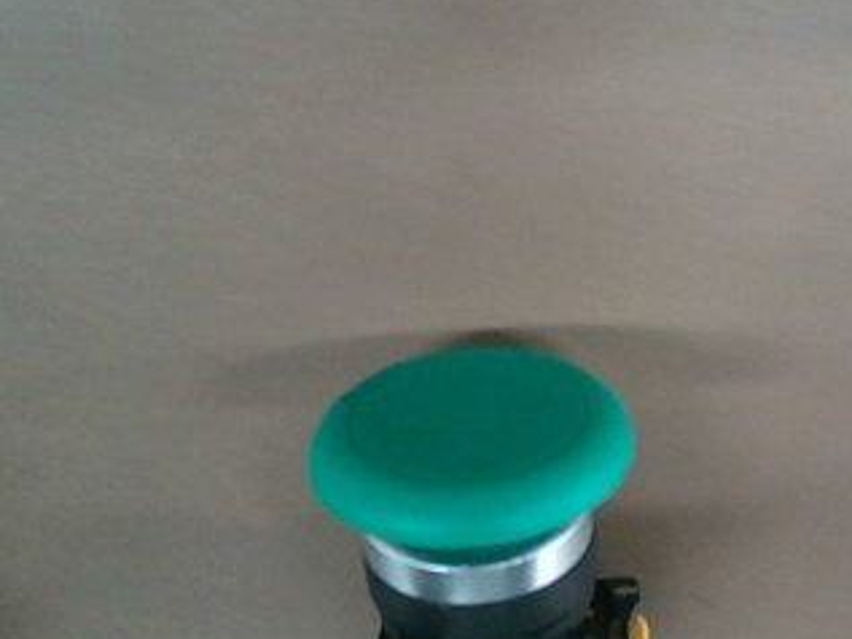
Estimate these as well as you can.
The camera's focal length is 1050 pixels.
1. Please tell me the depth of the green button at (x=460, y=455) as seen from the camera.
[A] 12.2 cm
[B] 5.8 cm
A
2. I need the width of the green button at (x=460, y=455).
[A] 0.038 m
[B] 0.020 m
A
